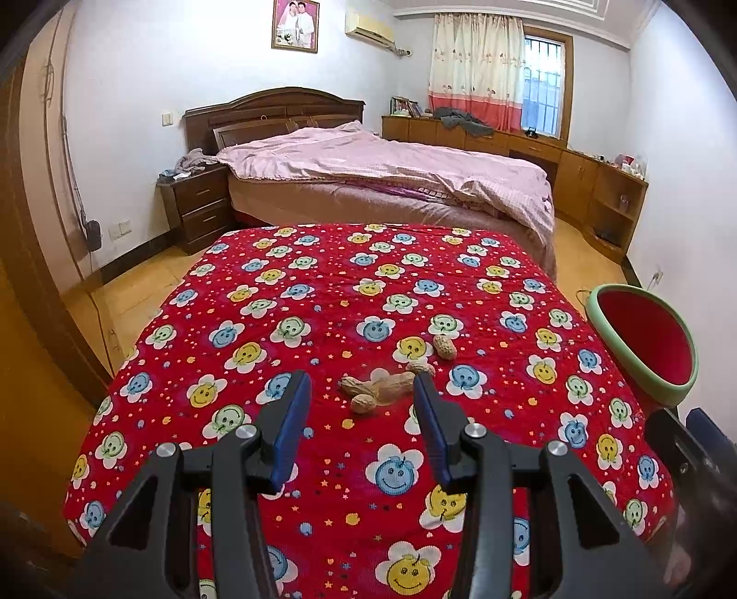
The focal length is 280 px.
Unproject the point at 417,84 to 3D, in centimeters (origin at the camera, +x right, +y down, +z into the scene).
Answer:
(70.4, -296.9, 292.2)

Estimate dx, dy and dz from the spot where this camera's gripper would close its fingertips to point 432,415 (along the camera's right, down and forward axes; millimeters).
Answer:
(23, 2, -44)

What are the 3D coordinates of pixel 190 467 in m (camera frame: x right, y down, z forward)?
(-0.052, 0.048, 0.061)

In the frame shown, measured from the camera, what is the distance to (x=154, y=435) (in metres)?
0.17

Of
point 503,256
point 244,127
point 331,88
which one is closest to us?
point 503,256

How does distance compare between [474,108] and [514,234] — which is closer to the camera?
[514,234]

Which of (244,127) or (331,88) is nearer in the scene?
(244,127)

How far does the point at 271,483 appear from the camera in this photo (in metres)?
0.06

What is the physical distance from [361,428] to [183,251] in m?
1.98

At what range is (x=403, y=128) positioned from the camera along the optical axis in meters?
3.09

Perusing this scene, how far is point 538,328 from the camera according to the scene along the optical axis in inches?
11.22

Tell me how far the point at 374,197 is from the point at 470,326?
36.38 inches

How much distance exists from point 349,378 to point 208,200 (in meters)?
1.81

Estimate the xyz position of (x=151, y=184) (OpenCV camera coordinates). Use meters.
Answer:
(-1.460, -0.820, 1.399)

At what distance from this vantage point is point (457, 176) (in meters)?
1.01

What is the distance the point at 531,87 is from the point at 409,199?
10.431ft

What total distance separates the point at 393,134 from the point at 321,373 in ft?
12.34

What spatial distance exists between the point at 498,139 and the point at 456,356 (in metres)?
3.27

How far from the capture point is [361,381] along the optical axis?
0.731ft

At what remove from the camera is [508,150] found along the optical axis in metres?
2.51

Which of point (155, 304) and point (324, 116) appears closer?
point (155, 304)

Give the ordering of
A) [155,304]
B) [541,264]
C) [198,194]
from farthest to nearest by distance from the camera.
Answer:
1. [198,194]
2. [155,304]
3. [541,264]

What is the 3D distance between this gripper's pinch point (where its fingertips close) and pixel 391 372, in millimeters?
114

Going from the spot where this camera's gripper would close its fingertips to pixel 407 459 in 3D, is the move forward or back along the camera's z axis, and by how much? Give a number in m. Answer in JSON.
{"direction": "forward", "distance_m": 0.041}

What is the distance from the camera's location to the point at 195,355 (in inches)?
9.59

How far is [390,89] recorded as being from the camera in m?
3.02

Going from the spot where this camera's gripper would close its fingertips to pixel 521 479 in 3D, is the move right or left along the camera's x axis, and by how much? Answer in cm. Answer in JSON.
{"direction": "right", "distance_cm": 4.7}
